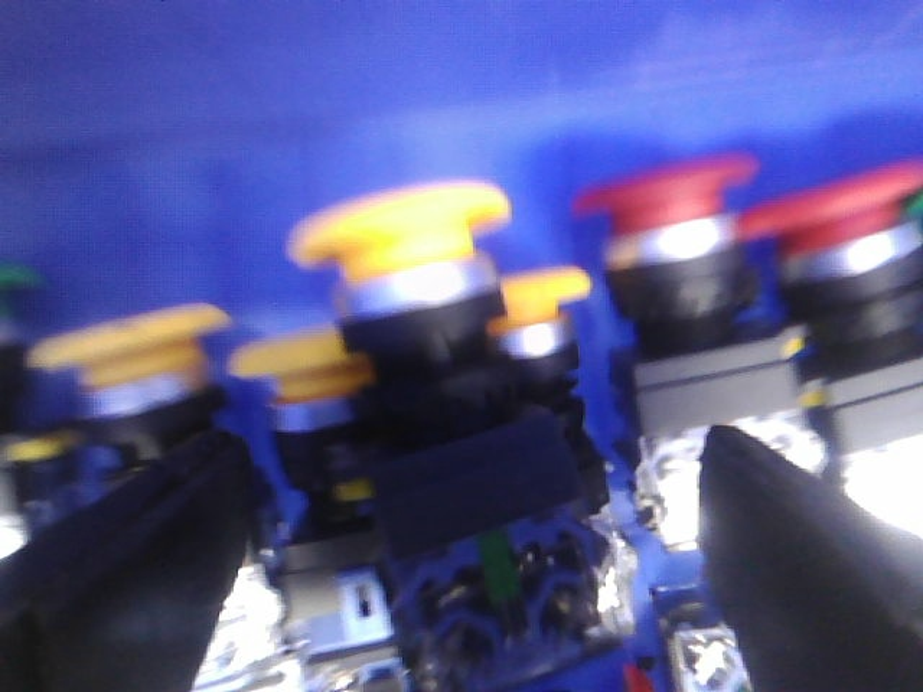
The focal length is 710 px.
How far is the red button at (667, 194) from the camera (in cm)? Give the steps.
Physical size ≈ 1.2 cm
Endpoints: (662, 168), (674, 223)
Apparent size = √((674 - 662)² + (223 - 168)²) = 56 px
Depth = focal length × physical size / apparent size = 710 × 1.2 / 56 = 15.2 cm
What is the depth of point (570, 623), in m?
0.111
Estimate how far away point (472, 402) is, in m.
0.115
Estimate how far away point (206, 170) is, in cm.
17.1
